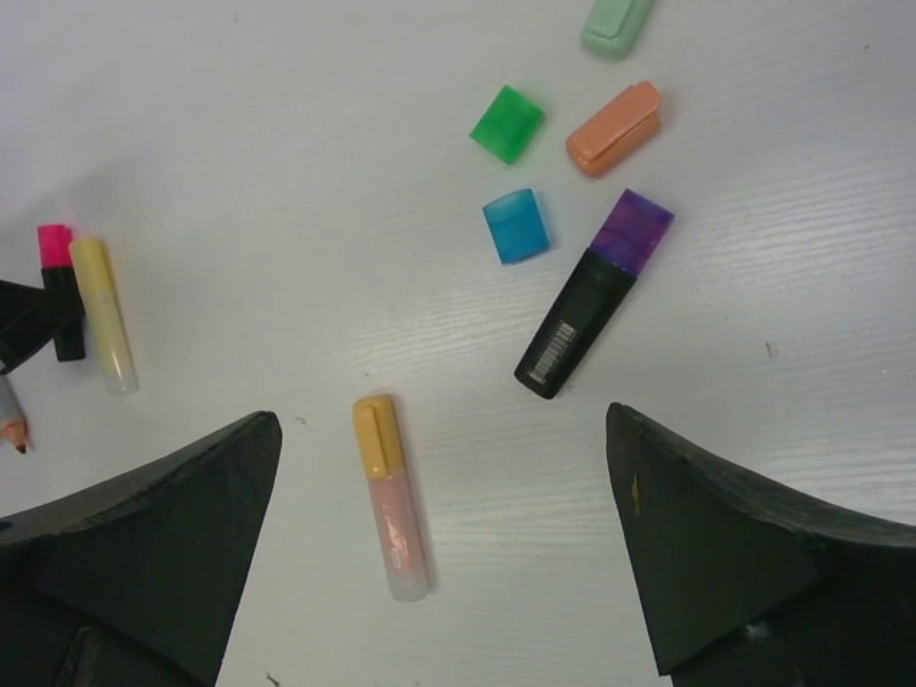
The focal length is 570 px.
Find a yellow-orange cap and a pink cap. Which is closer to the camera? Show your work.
Yellow-orange cap: pixel (374, 411), depth ≈ 31.5 cm
Pink cap: pixel (55, 236), depth ≈ 41.6 cm
Depths: 31.5 < 41.6
Answer: yellow-orange cap
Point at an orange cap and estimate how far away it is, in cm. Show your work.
Pixel: (627, 120)
Edge pixels: (601, 109), (635, 150)
Size in the image = √((635 − 601)² + (150 − 109)²) = 53 px
Real size ≈ 2.4 cm
Distance = focal length × real size / size in the image = 570 × 2.4 / 53 = 25.8 cm
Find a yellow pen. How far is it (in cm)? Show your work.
Pixel: (88, 251)
Edge pixels: (85, 238), (124, 393)
Size in the image = √((124 − 85)² + (393 − 238)²) = 160 px
Real size ≈ 11.6 cm
Distance = focal length × real size / size in the image = 570 × 11.6 / 160 = 41.3 cm
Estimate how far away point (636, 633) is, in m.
0.281
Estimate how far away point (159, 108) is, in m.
0.384
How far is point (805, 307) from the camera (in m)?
0.241
